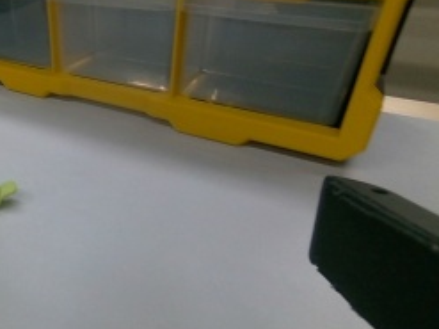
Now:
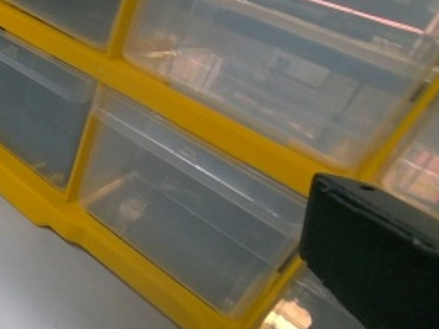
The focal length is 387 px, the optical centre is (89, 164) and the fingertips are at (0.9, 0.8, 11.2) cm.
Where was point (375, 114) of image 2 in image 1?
out of view
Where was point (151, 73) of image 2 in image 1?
out of view
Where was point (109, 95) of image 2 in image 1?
out of view
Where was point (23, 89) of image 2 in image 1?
[9, 16]
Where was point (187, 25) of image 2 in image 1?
out of view
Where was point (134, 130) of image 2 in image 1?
[85, 2]
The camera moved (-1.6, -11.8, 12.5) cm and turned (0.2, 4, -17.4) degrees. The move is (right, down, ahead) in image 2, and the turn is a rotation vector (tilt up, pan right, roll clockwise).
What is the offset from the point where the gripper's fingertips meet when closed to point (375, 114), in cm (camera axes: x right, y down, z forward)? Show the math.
Match in image 1: out of view, so can't triangulate
Depth by eye: about 13.7 cm
Right of the camera: about 10.3 cm
Down from the camera: about -1.8 cm
From the fingertips = (right, down, depth) - fingertips = (10.3, -1.8, 13.7) - (0.9, 0.8, 11.2) = (9.4, -2.6, 2.5) cm
Between the fingers? no
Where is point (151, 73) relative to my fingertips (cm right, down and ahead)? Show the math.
Match in image 1: out of view, so can't triangulate
Depth by eye: about 18.5 cm
Right of the camera = (x - centre x) * depth / focal length = (151 - 89) * 18.5 / 387 = 3.0 cm
Down from the camera = (y - centre y) * depth / focal length = (73 - 164) * 18.5 / 387 = -4.4 cm
From the fingertips = (right, down, depth) - fingertips = (3.0, -4.4, 18.5) - (0.9, 0.8, 11.2) = (2.1, -5.2, 7.3) cm
Between the fingers? no
